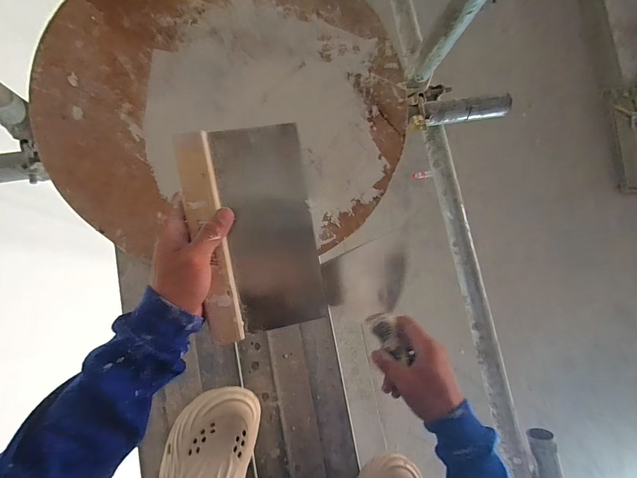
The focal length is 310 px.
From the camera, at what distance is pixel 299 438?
47.6 centimetres

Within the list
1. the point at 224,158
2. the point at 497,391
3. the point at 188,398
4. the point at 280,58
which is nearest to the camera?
the point at 224,158

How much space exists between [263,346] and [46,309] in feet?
2.428

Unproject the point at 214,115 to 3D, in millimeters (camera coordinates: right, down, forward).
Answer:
(-167, -199, 507)

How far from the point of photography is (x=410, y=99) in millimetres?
616

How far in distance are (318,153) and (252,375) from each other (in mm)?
368

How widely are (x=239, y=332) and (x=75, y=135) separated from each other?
0.422 metres

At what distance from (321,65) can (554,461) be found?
0.884m

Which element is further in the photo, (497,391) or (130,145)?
(497,391)

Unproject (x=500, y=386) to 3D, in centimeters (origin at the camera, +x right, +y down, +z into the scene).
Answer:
(36.6, 29.6, 63.3)

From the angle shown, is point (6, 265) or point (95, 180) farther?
point (6, 265)

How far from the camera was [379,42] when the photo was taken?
0.571 meters

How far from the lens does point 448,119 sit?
0.666m

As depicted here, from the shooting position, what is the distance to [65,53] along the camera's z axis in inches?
19.73

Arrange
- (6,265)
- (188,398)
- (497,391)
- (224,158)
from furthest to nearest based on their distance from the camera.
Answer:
(6,265)
(497,391)
(188,398)
(224,158)

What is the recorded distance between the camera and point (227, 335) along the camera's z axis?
30.4 centimetres

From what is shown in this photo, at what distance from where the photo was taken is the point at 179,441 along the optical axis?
1.353ft

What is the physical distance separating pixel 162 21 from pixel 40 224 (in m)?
0.691

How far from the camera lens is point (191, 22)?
1.750 feet

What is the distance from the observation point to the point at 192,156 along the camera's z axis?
28.6 cm

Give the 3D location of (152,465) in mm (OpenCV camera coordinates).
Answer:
(-235, 321, 447)

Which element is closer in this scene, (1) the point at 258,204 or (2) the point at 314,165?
(1) the point at 258,204

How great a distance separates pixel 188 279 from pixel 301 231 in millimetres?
115
